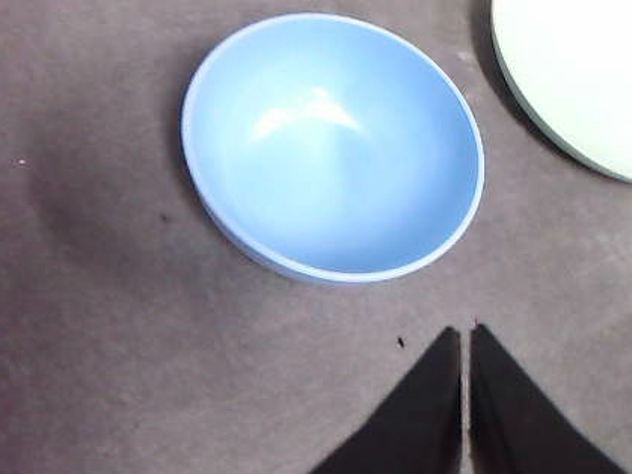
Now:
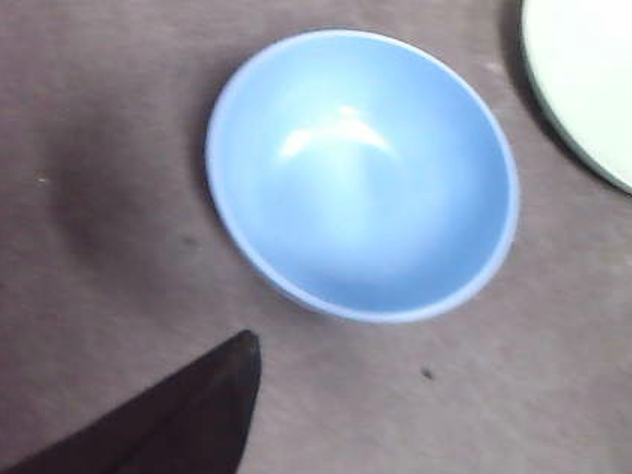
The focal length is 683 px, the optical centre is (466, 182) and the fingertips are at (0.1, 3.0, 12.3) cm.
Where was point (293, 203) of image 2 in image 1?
[269, 179]
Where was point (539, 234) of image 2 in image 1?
[509, 211]
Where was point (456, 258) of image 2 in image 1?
[426, 227]
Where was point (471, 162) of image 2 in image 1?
[441, 140]
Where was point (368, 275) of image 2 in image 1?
[342, 243]
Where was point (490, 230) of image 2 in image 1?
[459, 200]
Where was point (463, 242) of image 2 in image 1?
[434, 213]
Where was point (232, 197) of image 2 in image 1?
[207, 169]
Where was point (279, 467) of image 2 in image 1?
[255, 430]
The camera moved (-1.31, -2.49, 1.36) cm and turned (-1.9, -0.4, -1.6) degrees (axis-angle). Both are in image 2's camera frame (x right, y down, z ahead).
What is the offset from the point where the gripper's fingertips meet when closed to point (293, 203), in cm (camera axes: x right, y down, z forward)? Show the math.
In image 1: (269, 179)
Lens distortion: small
With the camera's turn undone = (269, 179) rotated by (1.9, 0.4, 1.6) degrees = (274, 151)
Parallax in y = 151 − 203 = -52 px
Pixels from centre = 151 − 182 = -31 px
Depth = (focal length × move down − pixels from centre × move ahead) ÷ parallax = (683 × (-2.49) − (-31) × 1.36) ÷ (-52) = (-1700.67 − (-42.16)) ÷ (-52) = -1658.51 ÷ (-52) = 31.9 cm
Right of the camera = (x − centre x) × depth ÷ focal length = (293 − 466) × 31.9 ÷ 683 = -8.1 cm
Down from the camera = (y − centre y) × depth ÷ focal length = (203 − 182) × 31.9 ÷ 683 = 1.0 cm
Offset = (right, down, depth) − fingertips = (-8.1, 1.0, 31.9) − (0.1, 3.0, 12.3) = (-8.2, -2.0, 19.6) cm
Would the fingertips close on that exact spot? no
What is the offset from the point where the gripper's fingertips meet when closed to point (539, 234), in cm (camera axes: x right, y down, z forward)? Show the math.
In image 1: (509, 211)
Lens distortion: small
With the camera's turn undone = (509, 211) rotated by (1.9, 0.4, 1.6) degrees = (513, 190)
Parallax in y = 190 − 234 = -44 px
Pixels from centre = 190 − 182 = 8 px
Depth = (focal length × move down − pixels from centre × move ahead) ÷ parallax = (683 × (-2.49) − 8 × 1.36) ÷ (-44) = (-1700.67 − 10.88) ÷ (-44) = -1711.55 ÷ (-44) = 38.9 cm
Right of the camera = (x − centre x) × depth ÷ focal length = (539 − 466) × 38.9 ÷ 683 = 4.2 cm
Down from the camera = (y − centre y) × depth ÷ focal length = (234 − 182) × 38.9 ÷ 683 = 3.0 cm
Offset = (right, down, depth) − fingertips = (4.2, 3.0, 38.9) − (0.1, 3.0, 12.3) = (4.1, 0.0, 26.6) cm
Would the fingertips close on that exact spot? no
